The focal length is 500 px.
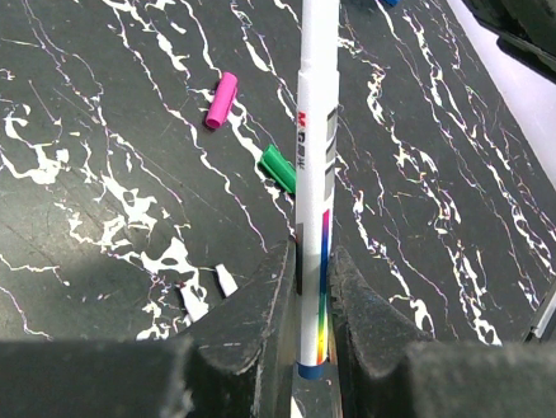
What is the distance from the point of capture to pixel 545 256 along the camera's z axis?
54.2 centimetres

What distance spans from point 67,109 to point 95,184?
4.6cm

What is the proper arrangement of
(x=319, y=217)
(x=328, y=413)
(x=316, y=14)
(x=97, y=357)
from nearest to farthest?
(x=97, y=357), (x=316, y=14), (x=319, y=217), (x=328, y=413)

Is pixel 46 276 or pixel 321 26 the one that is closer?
pixel 321 26

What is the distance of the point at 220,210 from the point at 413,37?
0.329 metres

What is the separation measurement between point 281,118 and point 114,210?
148 mm

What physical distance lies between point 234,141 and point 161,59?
72mm

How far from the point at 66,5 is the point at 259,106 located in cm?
13.9

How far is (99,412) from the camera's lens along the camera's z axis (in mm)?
34

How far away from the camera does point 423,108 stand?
493mm

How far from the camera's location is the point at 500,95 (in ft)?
1.967

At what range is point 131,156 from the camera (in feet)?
0.986

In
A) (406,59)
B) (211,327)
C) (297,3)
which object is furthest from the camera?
(406,59)

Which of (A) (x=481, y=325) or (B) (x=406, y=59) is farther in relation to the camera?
(B) (x=406, y=59)

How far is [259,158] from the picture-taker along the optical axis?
35.4 centimetres

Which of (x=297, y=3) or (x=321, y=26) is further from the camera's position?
(x=297, y=3)

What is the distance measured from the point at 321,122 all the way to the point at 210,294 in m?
0.202

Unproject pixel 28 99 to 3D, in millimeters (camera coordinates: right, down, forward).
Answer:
(-134, -59, 277)

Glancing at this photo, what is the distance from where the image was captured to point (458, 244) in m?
0.456

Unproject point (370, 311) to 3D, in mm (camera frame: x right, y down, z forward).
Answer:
(17, 19, 89)

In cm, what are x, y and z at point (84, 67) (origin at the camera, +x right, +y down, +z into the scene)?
(-11.4, -8.4, 30.1)

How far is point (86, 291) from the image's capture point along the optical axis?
0.263 metres

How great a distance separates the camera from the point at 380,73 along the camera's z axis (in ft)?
1.537
